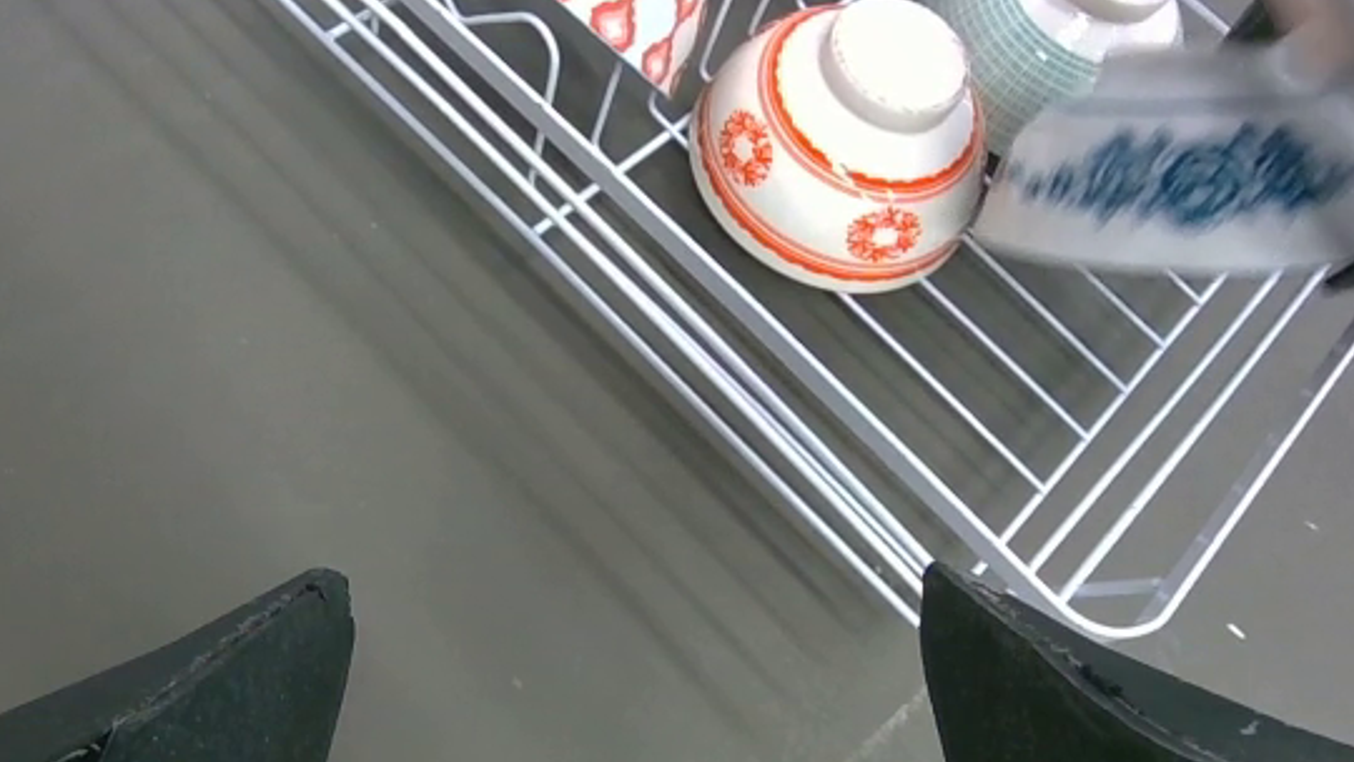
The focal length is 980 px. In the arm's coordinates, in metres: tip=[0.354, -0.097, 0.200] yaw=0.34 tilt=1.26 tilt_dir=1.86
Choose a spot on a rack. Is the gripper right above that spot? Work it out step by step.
Rack: pixel (1026, 424)
Where the gripper would land: (561, 733)
Offset right in the image ≈ 0.177 m
Offset up in the image ≈ 0.118 m
Image right, in the arm's axes = (cos(yaw), sin(yaw)) = (cos(0.34), sin(0.34)) = (0.943, 0.333)
Image up, in the arm's axes = (-sin(yaw), cos(yaw)) = (-0.333, 0.943)
Move = offset right × image right + offset up × image up = 0.177 × (0.943, 0.333) + 0.118 × (-0.333, 0.943) = (0.128, 0.170) m
Target = tip + move = (0.354, -0.097) + (0.128, 0.170) = (0.482, 0.073) m
Length of the move = √(0.128² + 0.170²) = 0.213 m
Lined up (within 0.02 m)? 0.213 ≥ 0.02, so no
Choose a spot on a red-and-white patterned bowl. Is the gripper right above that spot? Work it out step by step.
Red-and-white patterned bowl: pixel (838, 136)
Where the gripper would land: (561, 733)
Offset right in the image ≈ 0.082 m
Offset up in the image ≈ 0.182 m
Image right, in the arm's axes = (cos(yaw), sin(yaw)) = (cos(0.34), sin(0.34)) = (0.943, 0.333)
Image up, in the arm's axes = (-sin(yaw), cos(yaw)) = (-0.333, 0.943)
Move = offset right × image right + offset up × image up = 0.082 × (0.943, 0.333) + 0.182 × (-0.333, 0.943) = (0.017, 0.199) m
Target = tip + move = (0.354, -0.097) + (0.017, 0.199) = (0.371, 0.102) m
Length of the move = √(0.017² + 0.199²) = 0.200 m
Lined up (within 0.02 m)? 0.200 ≥ 0.02, so no
